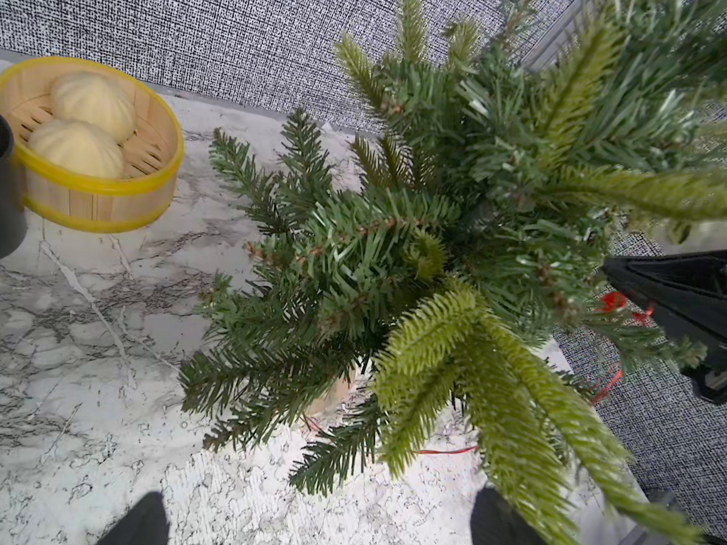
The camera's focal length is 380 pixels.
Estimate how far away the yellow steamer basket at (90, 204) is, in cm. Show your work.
Physical size ≈ 17.5 cm
Edges: (64, 57), (125, 230)
Size in pixels = sqrt((125 - 64)^2 + (230 - 57)^2) = 183 px
Depth = focal length * physical size / size in pixels = 380 * 17.5 / 183 = 36.3 cm
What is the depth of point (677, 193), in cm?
11.2
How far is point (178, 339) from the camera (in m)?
0.365
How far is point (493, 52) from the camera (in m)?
0.192
